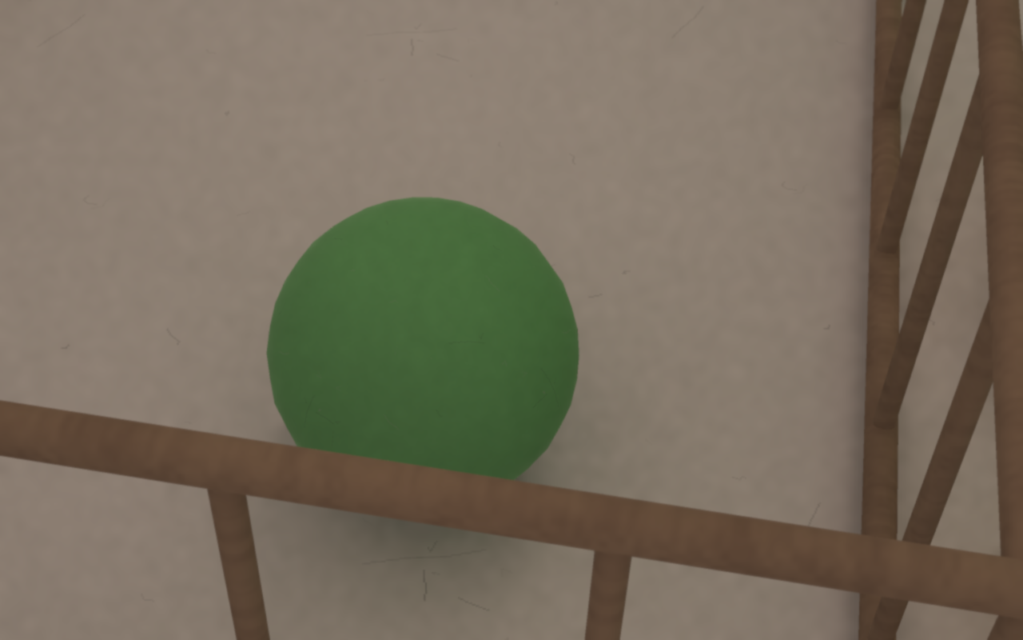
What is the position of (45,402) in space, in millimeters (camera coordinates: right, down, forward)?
(-93, 17, 314)

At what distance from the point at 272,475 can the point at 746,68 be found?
0.243m

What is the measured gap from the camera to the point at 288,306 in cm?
27.2

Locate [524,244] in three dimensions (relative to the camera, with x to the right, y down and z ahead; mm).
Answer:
(2, -13, 278)

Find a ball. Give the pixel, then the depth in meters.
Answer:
[424, 341], 0.259 meters

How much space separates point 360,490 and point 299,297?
0.317 feet

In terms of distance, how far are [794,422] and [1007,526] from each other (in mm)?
137

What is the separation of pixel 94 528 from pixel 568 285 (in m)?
0.112

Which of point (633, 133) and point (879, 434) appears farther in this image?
point (633, 133)

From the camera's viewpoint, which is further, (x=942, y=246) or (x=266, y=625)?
(x=942, y=246)

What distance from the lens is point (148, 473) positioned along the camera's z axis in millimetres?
182

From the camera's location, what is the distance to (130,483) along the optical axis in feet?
0.987

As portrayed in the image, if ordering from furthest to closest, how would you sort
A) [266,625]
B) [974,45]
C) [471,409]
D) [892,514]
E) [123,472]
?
1. [974,45]
2. [892,514]
3. [471,409]
4. [266,625]
5. [123,472]

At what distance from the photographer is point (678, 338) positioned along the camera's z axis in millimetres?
330

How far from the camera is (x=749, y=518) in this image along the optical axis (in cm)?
17.7

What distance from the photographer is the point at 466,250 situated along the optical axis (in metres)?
0.267

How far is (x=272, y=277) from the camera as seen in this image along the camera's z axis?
0.339 meters

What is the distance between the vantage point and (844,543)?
0.572 feet
